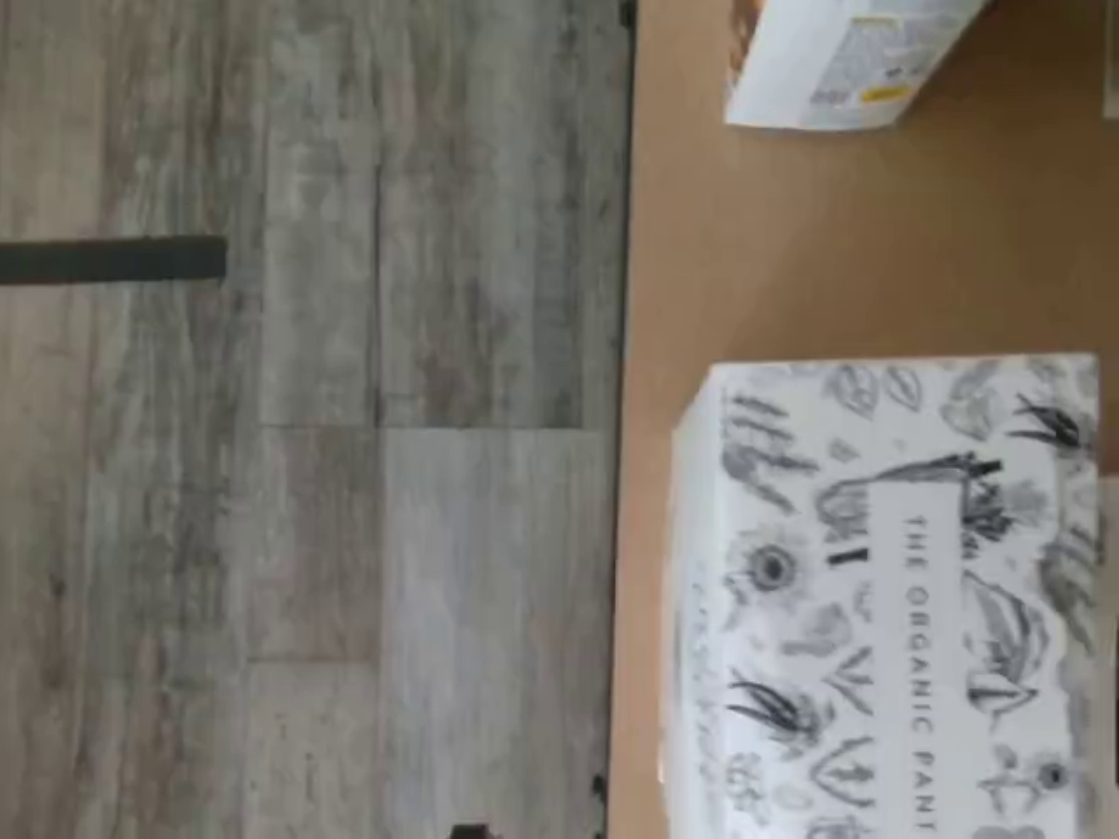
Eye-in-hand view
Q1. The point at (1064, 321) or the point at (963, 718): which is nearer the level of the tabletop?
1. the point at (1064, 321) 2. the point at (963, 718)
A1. 1. the point at (1064, 321)

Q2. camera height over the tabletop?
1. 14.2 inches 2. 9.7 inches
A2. 1. 14.2 inches

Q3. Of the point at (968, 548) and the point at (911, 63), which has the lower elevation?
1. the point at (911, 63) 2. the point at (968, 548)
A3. 1. the point at (911, 63)

